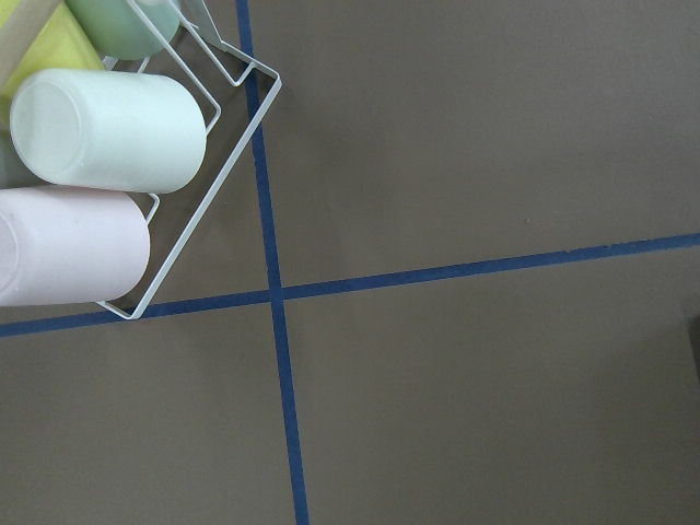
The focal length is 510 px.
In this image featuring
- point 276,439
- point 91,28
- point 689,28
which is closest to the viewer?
point 91,28

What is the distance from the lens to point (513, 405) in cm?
39.3

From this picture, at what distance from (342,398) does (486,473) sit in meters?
0.123

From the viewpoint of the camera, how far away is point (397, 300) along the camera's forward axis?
0.401 meters

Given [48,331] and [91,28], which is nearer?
[91,28]

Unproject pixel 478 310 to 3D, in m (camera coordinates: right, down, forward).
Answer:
(0.101, 0.035, 0.400)

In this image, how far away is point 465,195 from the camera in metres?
0.408

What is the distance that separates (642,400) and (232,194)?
360 millimetres

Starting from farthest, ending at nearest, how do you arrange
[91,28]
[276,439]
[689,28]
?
[689,28] → [276,439] → [91,28]

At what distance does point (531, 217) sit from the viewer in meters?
0.406

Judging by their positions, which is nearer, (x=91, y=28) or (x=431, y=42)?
(x=91, y=28)

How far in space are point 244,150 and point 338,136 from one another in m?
0.077

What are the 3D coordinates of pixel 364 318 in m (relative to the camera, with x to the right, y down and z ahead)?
(0.011, 0.042, 0.400)

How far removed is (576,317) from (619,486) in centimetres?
13.1

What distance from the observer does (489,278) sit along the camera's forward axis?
402 mm

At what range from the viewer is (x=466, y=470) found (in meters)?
0.389

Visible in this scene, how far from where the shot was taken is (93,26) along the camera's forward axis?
0.301 metres

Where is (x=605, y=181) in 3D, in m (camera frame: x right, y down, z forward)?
(0.205, -0.068, 0.408)

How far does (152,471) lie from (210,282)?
152 millimetres

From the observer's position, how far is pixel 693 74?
0.416 m

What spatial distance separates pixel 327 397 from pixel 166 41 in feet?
0.921

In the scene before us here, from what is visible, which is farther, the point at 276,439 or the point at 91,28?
the point at 276,439

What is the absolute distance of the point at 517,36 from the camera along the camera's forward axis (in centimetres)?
41.9
